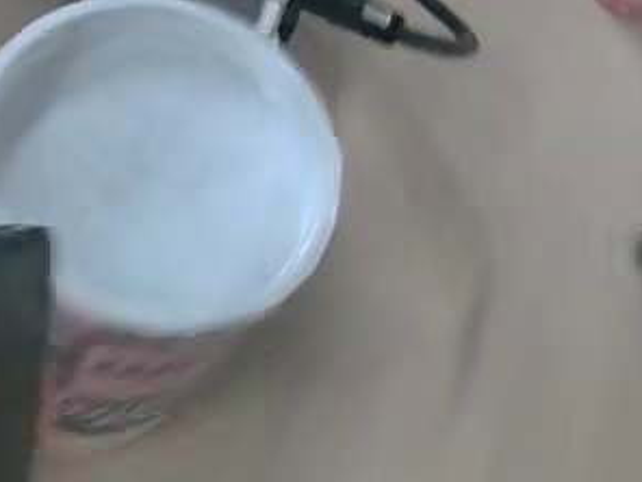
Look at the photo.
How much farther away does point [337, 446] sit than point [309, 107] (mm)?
About 132 mm further away.
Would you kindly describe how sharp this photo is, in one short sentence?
The photo is rather blurry, with soft details.
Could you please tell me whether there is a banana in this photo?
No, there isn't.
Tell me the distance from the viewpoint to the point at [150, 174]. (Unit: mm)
Depth: 152 mm.
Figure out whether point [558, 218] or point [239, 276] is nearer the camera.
Point [239, 276] sits closer.
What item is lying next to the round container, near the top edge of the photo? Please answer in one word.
Cable
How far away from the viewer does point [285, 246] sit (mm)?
150 mm or so.
